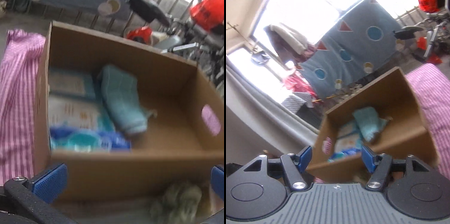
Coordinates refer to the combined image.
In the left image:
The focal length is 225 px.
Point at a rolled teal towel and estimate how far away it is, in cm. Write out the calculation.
Location: (122, 98)
Endpoints: (106, 64), (140, 133)
Size in pixels = √((140 − 106)² + (133 − 64)²) = 77 px
Physical size ≈ 14.8 cm
Depth = focal length × physical size ÷ size in pixels = 225 × 14.8 ÷ 77 = 43.2 cm
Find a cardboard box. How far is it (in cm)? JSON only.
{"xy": [138, 170], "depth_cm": 24.4}
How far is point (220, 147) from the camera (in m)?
0.450
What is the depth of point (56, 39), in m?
0.371
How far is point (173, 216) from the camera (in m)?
0.269
